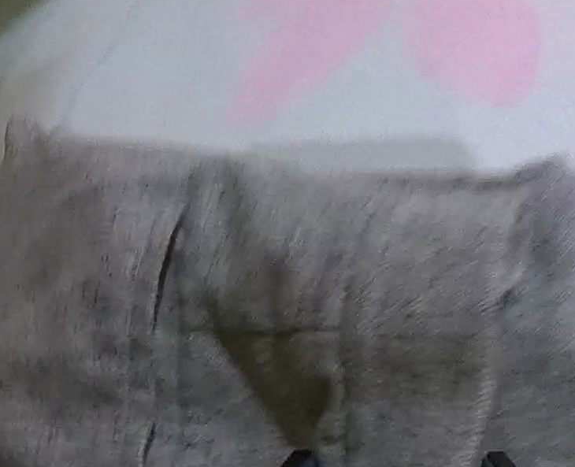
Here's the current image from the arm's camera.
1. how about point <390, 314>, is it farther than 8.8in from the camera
No
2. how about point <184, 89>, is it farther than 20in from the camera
No
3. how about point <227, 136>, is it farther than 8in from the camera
Yes
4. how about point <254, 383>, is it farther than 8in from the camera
No
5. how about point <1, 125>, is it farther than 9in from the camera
Yes
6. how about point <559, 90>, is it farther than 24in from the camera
No
